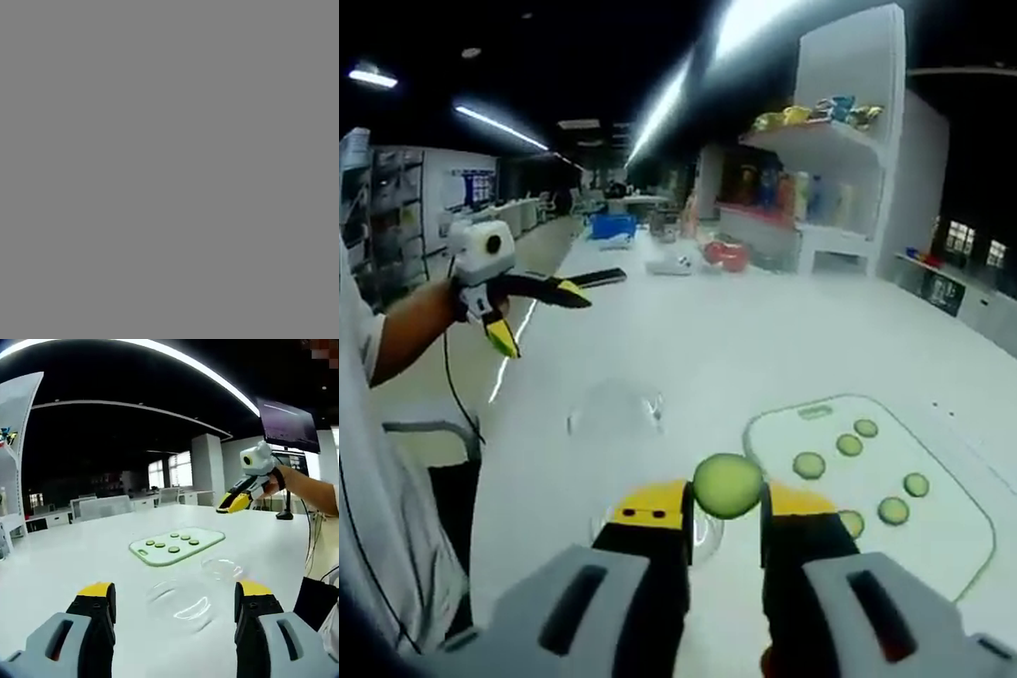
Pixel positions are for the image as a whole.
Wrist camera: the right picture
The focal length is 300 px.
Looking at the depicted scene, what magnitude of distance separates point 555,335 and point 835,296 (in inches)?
26.14

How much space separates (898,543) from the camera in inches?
6.04

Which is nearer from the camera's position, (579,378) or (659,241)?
(579,378)

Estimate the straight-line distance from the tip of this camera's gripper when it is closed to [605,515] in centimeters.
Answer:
15.9

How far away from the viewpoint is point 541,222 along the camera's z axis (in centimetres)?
610.9

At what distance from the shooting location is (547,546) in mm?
177

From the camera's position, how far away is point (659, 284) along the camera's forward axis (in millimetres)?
700

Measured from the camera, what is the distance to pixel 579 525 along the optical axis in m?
0.198

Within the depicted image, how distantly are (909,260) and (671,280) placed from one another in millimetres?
2401

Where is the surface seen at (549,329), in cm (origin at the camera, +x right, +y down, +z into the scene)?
(-22.5, -1.6, 48.3)

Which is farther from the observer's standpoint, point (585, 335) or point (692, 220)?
point (692, 220)

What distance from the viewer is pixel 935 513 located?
0.165 m

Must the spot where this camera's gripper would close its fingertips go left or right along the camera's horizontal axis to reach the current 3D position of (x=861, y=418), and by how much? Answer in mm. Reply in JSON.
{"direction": "right", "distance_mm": 181}

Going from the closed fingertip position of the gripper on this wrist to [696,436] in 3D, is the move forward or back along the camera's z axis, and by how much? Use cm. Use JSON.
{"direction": "forward", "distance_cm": 17.0}

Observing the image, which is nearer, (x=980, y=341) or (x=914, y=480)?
(x=914, y=480)

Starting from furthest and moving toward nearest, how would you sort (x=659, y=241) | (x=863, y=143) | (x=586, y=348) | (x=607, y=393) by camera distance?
(x=659, y=241)
(x=863, y=143)
(x=586, y=348)
(x=607, y=393)

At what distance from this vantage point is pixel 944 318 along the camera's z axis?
2.138 ft

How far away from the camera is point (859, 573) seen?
0.041 m

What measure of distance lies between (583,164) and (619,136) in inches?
39.99

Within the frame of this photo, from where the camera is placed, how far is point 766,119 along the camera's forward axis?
105.7 cm

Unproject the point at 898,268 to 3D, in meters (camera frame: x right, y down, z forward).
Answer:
(1.978, -0.671, 2.110)

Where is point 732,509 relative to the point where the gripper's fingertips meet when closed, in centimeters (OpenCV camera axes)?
(-1.5, 1.2, -2.0)

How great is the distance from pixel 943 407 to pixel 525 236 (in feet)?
21.386

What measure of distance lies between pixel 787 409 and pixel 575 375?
27.0 centimetres

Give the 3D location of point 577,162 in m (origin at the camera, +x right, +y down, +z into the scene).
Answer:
(-2.490, -3.952, 5.713)

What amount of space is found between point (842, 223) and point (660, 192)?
235.27 inches

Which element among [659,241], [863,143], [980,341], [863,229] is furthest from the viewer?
[659,241]
